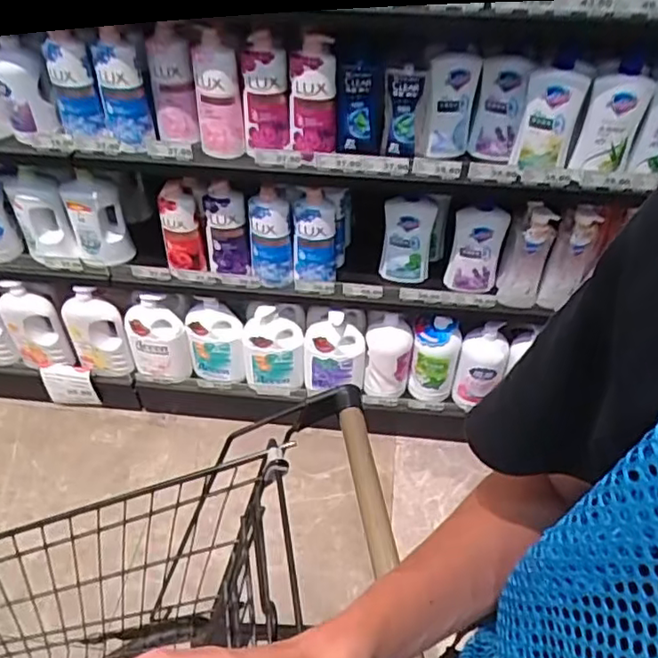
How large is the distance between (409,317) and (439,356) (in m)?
0.132

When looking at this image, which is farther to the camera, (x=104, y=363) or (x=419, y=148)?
(x=104, y=363)

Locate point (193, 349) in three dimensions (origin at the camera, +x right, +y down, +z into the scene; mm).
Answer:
(-348, 54, 1573)

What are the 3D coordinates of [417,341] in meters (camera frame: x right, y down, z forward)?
(0.218, 0.032, 1.508)

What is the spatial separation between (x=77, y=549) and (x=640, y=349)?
28.57 inches

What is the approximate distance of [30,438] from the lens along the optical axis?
5.580 feet

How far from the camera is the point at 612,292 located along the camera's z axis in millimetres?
238

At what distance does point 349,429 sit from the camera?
651 millimetres

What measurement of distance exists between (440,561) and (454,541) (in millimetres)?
20

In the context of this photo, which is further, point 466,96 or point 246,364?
point 246,364

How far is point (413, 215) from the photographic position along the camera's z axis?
134.6cm

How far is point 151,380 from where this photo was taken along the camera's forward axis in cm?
164.0

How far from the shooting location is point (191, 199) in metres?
1.306

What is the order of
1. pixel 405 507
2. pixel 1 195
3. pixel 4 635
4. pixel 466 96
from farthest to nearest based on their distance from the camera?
pixel 405 507 > pixel 1 195 > pixel 466 96 > pixel 4 635

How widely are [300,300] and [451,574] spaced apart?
3.743 feet

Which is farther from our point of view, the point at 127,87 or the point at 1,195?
the point at 1,195

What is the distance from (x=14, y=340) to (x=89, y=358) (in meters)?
0.193

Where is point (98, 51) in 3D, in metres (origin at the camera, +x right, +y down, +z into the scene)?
(-0.403, -0.486, 1.071)

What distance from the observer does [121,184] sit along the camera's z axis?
4.562 feet

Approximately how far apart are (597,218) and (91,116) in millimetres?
1032

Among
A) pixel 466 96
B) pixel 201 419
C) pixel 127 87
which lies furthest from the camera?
pixel 201 419

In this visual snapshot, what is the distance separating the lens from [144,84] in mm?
1098

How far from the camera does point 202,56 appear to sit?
1015 millimetres
